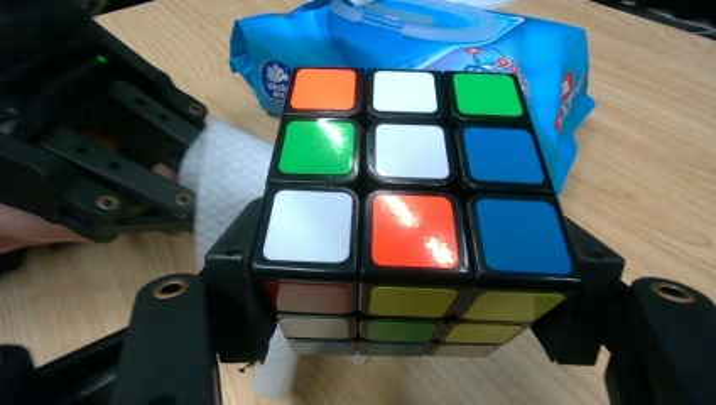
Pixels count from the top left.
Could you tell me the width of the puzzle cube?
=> Something like 49 millimeters.
